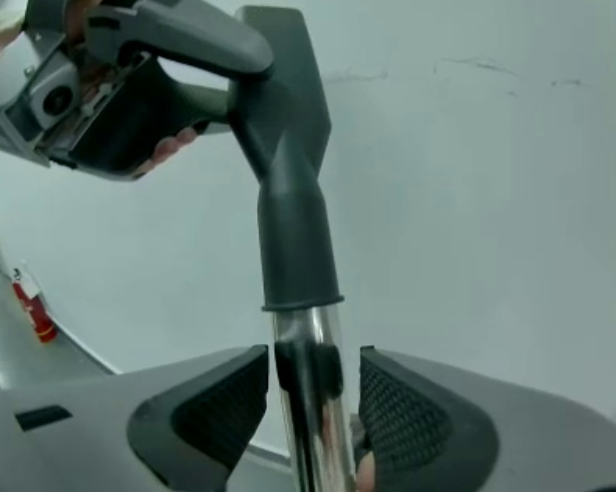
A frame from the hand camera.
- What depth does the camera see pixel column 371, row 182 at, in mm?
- 241 millimetres from the camera.
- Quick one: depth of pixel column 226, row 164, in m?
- Looks like 0.274 metres.
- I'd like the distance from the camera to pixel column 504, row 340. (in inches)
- Approximately 9.9 inches.
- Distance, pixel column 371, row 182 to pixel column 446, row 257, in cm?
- Approximately 12.1 centimetres.
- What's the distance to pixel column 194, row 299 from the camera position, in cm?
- Close to 36.1 centimetres.
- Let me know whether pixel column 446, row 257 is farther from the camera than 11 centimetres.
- Yes
